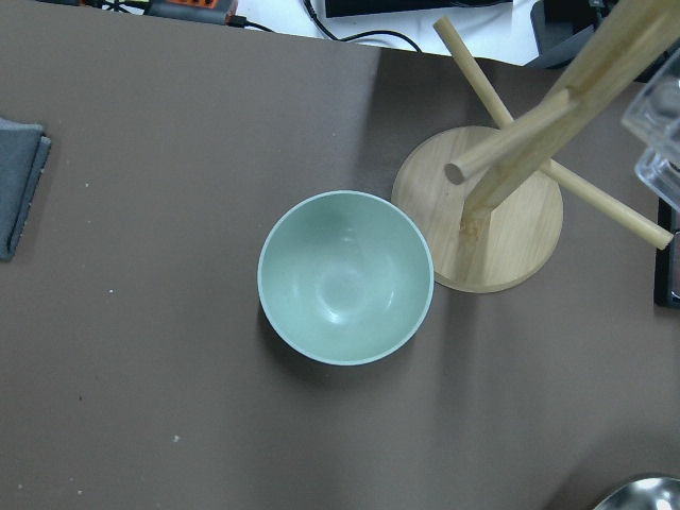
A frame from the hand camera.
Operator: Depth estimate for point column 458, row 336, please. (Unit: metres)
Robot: Depth: 0.420 metres.
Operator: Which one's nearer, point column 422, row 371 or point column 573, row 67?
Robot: point column 573, row 67
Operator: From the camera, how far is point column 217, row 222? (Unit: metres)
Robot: Estimated at 0.443 metres.
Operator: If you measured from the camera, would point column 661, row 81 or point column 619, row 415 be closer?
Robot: The closer one is point column 661, row 81.
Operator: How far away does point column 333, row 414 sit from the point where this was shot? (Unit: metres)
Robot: Approximately 0.409 metres.
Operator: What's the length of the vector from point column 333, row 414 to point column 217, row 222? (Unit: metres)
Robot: It's about 0.196 metres.
